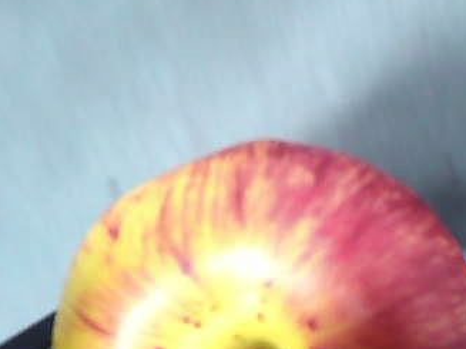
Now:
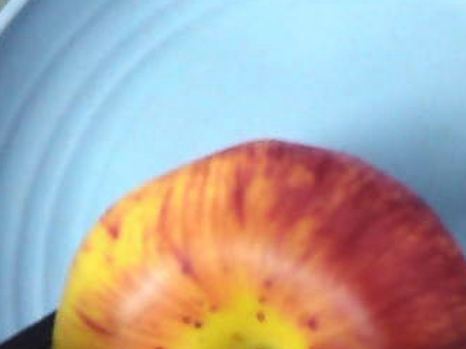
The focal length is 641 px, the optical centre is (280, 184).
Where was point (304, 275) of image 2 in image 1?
moved
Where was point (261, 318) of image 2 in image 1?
moved
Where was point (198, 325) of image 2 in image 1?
moved
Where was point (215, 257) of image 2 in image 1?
moved
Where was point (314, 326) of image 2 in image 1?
moved
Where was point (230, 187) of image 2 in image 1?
moved
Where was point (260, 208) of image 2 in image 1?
moved
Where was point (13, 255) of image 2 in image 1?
out of view
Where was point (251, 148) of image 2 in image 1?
moved
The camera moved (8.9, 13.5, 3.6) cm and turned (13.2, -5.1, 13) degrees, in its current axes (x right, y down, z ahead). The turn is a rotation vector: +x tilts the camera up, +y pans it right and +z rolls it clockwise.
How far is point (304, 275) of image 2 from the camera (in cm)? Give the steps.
Match in image 1: it moved, so can't triangulate
Estimated depth ≈ 8.4 cm
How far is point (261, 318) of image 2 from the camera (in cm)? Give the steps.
Match in image 1: it moved, so can't triangulate
Estimated depth ≈ 8.5 cm
